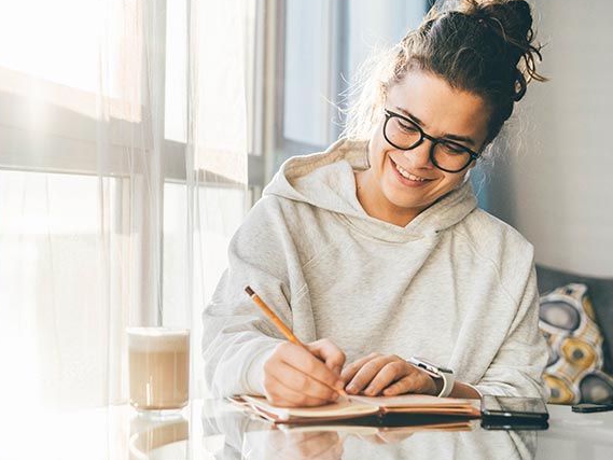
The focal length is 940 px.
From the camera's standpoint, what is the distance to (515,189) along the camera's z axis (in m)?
3.75

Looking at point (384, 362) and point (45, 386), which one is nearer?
point (384, 362)

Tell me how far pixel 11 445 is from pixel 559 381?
229cm

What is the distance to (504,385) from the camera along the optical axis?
1.37m

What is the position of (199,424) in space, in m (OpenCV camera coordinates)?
(-0.12, 0.21, 1.03)

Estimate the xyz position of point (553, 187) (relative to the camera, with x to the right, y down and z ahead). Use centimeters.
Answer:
(98, -17, 372)

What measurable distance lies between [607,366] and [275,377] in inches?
91.2

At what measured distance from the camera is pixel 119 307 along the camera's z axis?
1613 mm

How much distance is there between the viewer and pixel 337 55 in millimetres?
3420

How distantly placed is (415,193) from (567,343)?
1.69m

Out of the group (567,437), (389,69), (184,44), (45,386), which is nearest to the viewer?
(567,437)

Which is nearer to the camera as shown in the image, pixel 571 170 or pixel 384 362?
pixel 384 362

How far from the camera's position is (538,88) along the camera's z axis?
3.75 metres

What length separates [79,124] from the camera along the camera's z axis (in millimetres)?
1512

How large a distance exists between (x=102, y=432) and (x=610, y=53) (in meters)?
3.17

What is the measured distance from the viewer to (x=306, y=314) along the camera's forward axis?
150 centimetres

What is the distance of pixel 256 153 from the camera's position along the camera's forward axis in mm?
2997

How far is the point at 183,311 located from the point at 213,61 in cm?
62

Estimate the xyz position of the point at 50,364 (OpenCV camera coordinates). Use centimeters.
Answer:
(-38, 20, 140)

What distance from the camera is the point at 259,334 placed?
1.27m

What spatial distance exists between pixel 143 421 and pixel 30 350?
1.26 feet

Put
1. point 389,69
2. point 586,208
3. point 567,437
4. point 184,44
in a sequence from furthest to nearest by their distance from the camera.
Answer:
point 586,208 > point 184,44 > point 389,69 > point 567,437

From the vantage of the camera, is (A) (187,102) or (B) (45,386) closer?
(B) (45,386)
